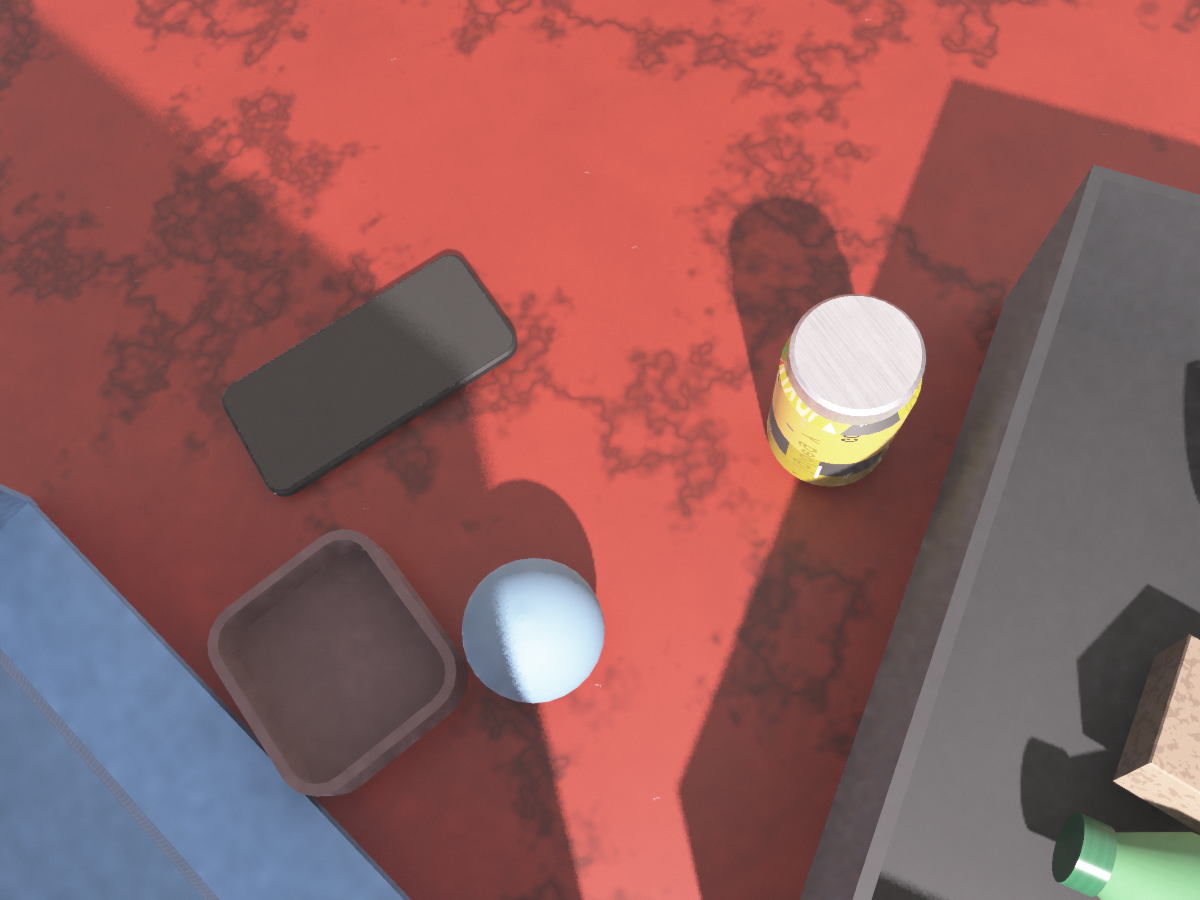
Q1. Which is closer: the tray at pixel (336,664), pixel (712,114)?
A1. The tray at pixel (336,664).

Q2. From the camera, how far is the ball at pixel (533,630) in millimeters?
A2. 415 mm.

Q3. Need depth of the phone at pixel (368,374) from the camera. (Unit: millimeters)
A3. 527 mm.

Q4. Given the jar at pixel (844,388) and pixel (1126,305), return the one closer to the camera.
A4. The jar at pixel (844,388).

